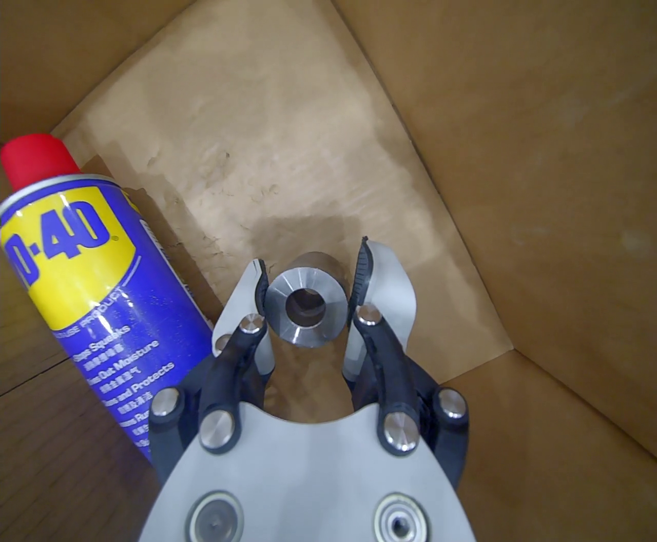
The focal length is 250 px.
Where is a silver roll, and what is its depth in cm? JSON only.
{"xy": [311, 313], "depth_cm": 10.8}
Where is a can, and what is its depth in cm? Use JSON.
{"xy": [90, 262], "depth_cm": 10.4}
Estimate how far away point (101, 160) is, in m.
0.154
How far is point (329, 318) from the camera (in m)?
0.101
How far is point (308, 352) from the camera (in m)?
0.167
